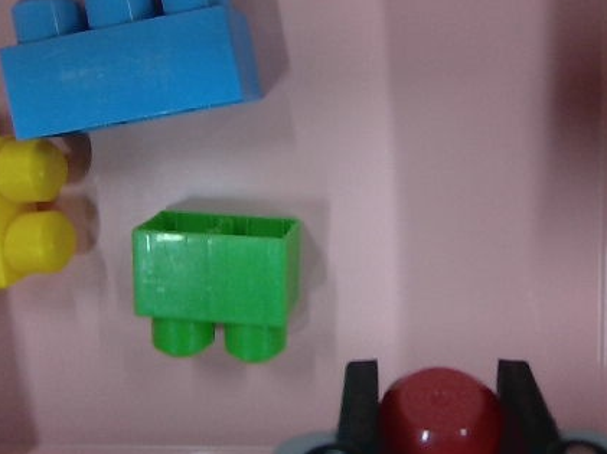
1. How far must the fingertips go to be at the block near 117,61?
7.4 inches
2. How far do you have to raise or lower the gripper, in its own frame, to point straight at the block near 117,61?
up 3.4 inches
